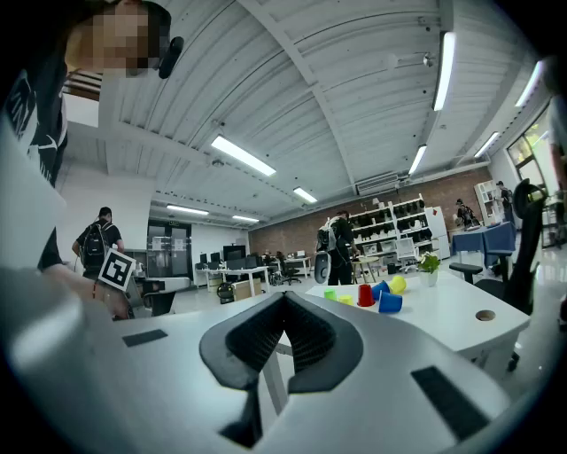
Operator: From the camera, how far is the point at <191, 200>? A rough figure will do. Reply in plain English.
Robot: It's about 12ft away.
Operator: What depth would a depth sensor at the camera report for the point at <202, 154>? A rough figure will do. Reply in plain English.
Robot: I'd say 7ft.
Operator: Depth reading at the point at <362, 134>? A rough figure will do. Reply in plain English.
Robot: Estimated at 7ft.
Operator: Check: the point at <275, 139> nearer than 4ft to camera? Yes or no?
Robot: No.
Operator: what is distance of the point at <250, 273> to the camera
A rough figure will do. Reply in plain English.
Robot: Estimated at 9ft.
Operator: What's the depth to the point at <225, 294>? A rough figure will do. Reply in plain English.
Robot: About 9ft from the camera.
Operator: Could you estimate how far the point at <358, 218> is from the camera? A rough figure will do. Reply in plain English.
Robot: Roughly 13ft.
